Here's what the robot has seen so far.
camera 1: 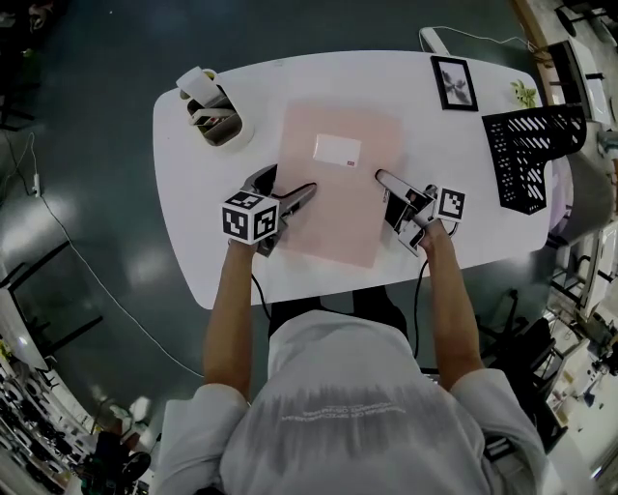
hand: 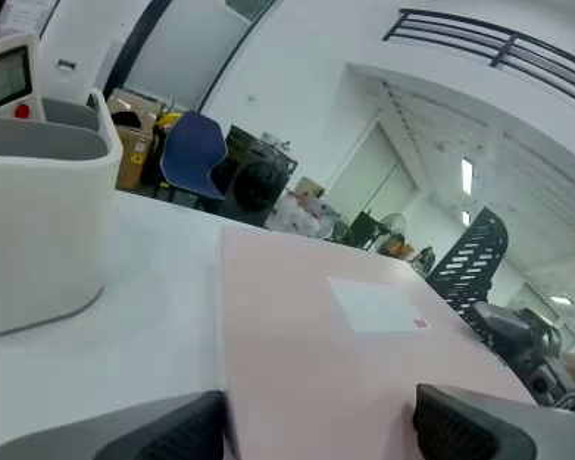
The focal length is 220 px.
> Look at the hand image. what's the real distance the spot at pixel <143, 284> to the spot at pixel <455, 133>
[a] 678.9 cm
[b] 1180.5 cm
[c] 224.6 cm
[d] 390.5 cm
d
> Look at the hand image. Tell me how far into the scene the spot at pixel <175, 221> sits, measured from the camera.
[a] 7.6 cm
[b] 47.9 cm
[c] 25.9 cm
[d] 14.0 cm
c
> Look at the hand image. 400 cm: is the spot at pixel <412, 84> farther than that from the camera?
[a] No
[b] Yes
a
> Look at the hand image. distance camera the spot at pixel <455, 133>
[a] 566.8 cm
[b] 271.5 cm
b
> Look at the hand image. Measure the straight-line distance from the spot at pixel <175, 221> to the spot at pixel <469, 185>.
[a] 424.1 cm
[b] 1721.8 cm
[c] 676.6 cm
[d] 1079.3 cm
a
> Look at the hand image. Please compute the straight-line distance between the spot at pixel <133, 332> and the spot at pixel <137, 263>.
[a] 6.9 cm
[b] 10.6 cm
a
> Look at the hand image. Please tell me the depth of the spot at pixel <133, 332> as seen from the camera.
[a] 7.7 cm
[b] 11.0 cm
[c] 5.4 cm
b
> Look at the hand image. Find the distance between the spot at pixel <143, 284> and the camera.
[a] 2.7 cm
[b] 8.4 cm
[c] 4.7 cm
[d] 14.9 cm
d
